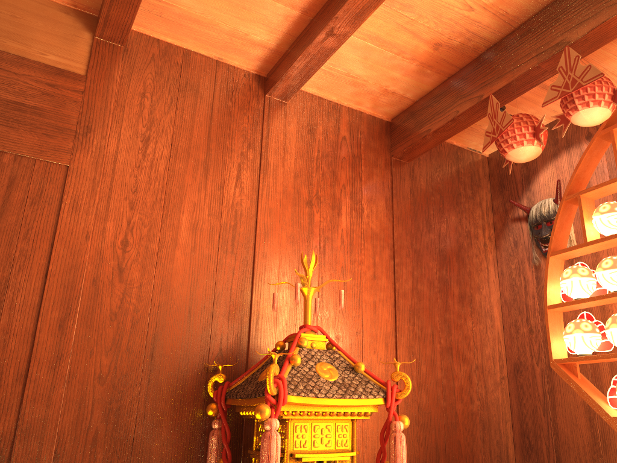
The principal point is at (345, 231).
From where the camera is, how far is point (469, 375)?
2951mm

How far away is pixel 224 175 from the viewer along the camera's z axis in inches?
97.5

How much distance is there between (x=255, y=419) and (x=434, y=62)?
6.10 ft

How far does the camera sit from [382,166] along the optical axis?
3038 mm

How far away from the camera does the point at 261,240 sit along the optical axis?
8.13 ft

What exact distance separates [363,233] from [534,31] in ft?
4.11

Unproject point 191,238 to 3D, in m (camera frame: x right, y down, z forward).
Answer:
(-0.67, 0.03, 2.30)

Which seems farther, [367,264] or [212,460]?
[367,264]

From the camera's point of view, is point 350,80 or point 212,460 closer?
point 212,460

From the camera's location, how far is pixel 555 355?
218 cm

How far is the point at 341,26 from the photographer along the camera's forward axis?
224 cm

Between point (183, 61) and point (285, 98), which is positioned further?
point (285, 98)

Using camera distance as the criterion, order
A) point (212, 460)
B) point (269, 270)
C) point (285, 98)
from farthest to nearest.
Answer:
point (285, 98) → point (269, 270) → point (212, 460)

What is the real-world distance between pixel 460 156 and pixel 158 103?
1891 millimetres

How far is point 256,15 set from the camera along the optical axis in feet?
7.74

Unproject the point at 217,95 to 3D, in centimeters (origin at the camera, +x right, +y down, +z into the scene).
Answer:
(-62, -66, 258)

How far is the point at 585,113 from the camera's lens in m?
1.96

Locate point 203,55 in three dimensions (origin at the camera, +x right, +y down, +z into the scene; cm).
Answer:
(-69, -86, 260)

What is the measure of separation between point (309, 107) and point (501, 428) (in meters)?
2.07

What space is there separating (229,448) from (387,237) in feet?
4.49

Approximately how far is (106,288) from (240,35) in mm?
1284

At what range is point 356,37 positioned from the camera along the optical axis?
8.16ft

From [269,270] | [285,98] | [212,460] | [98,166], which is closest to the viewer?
[212,460]
